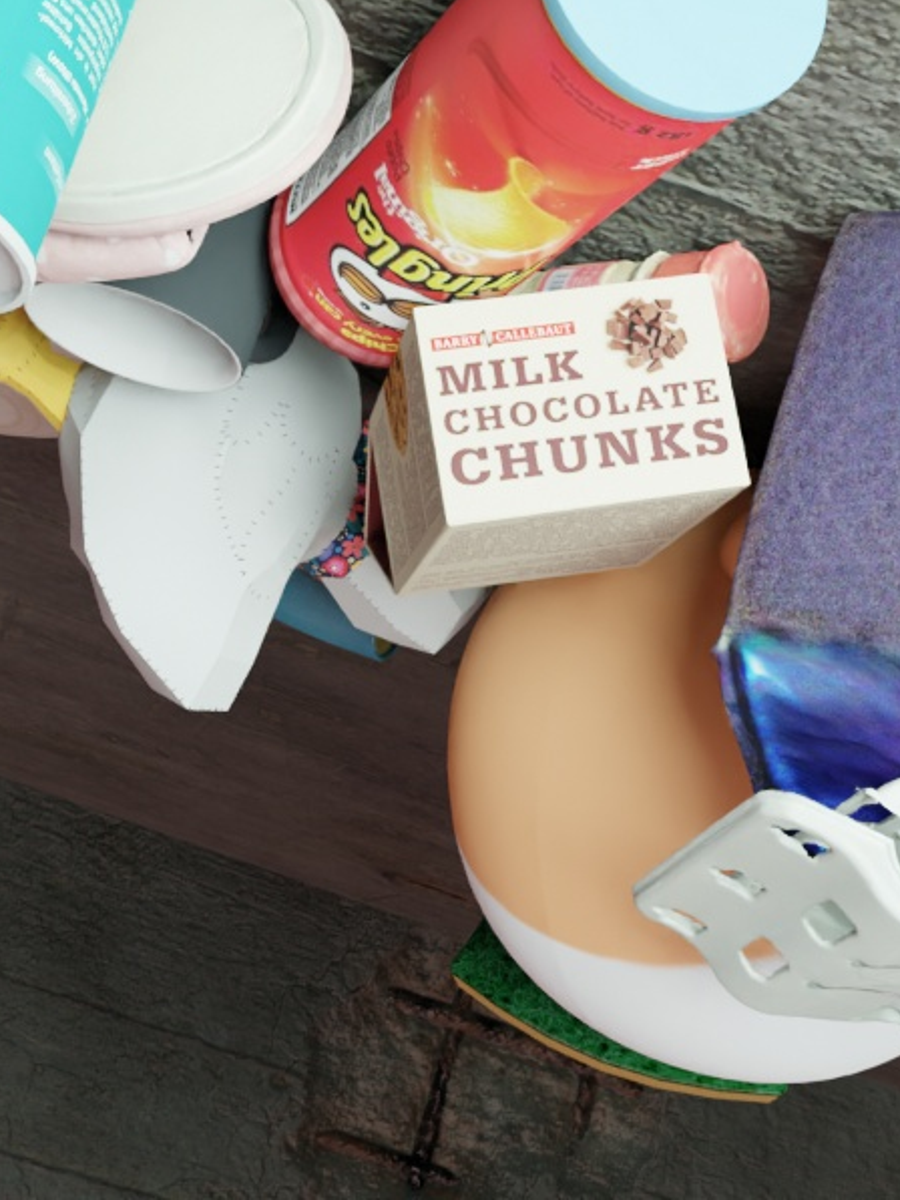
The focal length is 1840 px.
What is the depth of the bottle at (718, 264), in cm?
69.2
